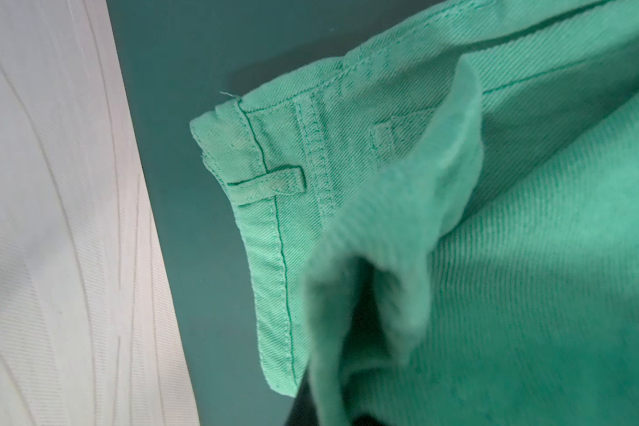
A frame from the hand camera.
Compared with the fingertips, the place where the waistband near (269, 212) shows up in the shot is higher.
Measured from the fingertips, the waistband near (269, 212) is 9.3 cm away.
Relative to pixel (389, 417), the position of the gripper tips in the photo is higher.
